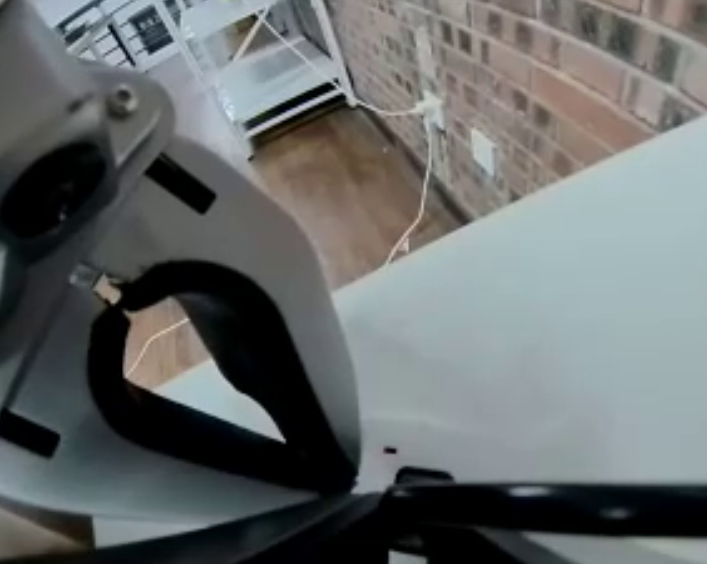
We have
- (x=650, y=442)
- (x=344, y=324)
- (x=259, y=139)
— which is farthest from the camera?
(x=259, y=139)

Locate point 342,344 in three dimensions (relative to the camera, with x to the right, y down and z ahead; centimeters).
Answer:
(-0.4, 1.9, 11.7)

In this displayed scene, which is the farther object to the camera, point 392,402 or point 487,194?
point 487,194

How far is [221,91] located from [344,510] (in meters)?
2.285

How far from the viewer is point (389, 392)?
0.175 meters

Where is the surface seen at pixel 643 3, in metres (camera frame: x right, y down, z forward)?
(0.293, -0.308, 0.282)

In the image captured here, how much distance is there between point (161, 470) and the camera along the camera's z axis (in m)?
0.085

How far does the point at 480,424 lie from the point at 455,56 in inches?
32.07

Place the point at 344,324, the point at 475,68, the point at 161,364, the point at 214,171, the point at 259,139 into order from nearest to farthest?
the point at 214,171 < the point at 344,324 < the point at 475,68 < the point at 161,364 < the point at 259,139

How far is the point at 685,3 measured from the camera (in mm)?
234

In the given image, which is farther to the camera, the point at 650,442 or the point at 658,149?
the point at 658,149

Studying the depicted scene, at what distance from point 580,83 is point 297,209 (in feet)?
3.911

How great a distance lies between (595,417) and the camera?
13.6cm

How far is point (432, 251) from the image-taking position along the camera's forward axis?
215 millimetres

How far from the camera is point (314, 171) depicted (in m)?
1.611

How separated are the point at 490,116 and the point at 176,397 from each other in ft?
2.499

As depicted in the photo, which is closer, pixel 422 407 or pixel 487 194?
pixel 422 407

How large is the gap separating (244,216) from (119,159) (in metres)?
0.034

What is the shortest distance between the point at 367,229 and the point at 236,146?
1097 millimetres

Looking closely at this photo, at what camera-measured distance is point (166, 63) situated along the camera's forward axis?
349.0 centimetres

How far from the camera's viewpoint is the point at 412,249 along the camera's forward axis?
120.2 centimetres

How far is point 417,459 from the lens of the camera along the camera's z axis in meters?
0.152

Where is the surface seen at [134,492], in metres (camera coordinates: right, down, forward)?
(-0.056, 0.050, 0.081)
